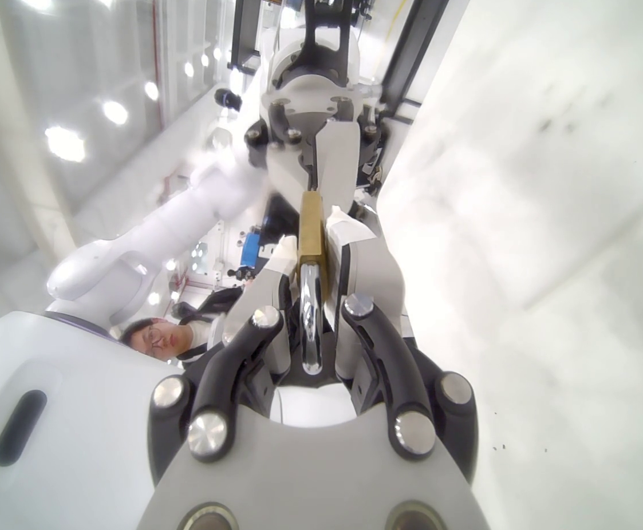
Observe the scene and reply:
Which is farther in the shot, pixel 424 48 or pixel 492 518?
pixel 424 48

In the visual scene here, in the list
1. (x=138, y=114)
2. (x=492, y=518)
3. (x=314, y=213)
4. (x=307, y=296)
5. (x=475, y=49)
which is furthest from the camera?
(x=138, y=114)

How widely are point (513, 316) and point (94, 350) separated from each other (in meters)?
0.45

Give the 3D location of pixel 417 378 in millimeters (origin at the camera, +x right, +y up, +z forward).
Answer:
(24, -29, 71)

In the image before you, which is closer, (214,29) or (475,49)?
(475,49)

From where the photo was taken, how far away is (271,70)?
0.709ft

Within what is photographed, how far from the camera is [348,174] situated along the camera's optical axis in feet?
0.52

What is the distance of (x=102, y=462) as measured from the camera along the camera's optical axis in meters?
0.26

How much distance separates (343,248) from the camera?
0.307ft

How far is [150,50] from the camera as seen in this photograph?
404.7 centimetres

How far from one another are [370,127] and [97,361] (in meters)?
0.38

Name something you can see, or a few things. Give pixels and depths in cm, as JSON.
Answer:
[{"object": "lock", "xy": [310, 226], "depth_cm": 11.3}, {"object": "shackle", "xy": [310, 329], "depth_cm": 9.6}]

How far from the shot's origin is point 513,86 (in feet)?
0.83

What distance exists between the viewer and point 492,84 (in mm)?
282

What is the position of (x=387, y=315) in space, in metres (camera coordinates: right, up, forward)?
(0.021, -0.016, 0.090)

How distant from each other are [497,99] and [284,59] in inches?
8.90

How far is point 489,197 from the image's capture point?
0.27 meters

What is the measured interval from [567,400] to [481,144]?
0.25 meters
